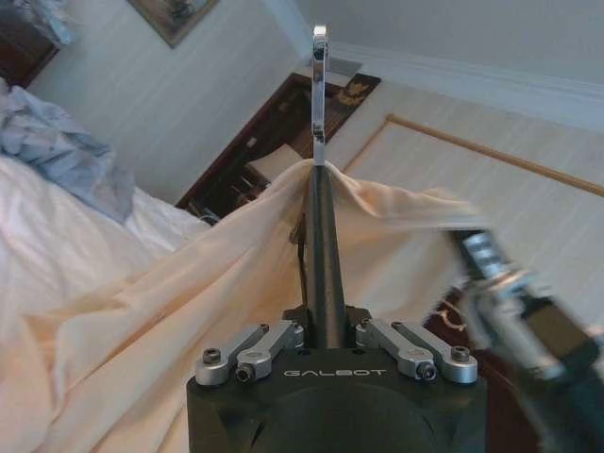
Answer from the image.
Depth to the spot at 427,176, please.
around 2.27 m
Find the depth of the spot at 499,30.
around 2.07 m
How far away does the spot at 121,243 sit from the point where this was shot?
around 0.83 m
quick check: the spot at 332,25 or the spot at 359,159 closer to cam?
the spot at 359,159
From this vantage point, how far off is the spot at 104,28?
around 2.74 m
how far between the spot at 332,25 and the spot at 121,243
around 3.09 m
I want to know how far the spot at 287,26 is from the camera.
around 3.51 m
